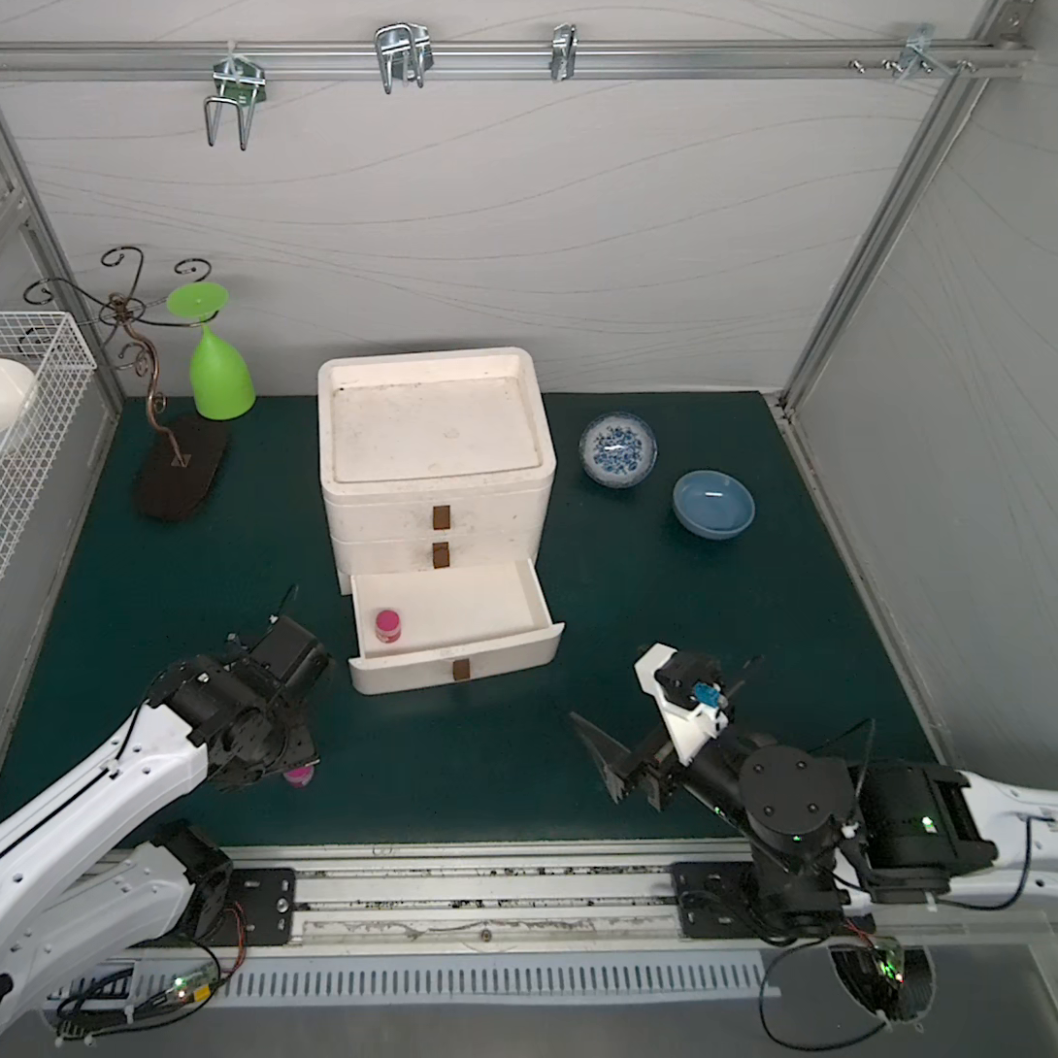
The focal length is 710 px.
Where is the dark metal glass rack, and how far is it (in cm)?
(169, 484), 110.1 cm
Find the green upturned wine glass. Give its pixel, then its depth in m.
(220, 386), 0.945 m
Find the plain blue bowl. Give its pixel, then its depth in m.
(716, 505), 1.076 m
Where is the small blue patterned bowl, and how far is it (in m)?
(619, 450), 1.143 m
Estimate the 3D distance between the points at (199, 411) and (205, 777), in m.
0.550
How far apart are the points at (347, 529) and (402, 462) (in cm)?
10.5
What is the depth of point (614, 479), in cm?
112.6
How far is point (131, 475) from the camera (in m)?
1.120
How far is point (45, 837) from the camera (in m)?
0.453
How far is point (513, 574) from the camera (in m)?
1.010
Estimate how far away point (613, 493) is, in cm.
111.7
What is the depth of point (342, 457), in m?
0.843
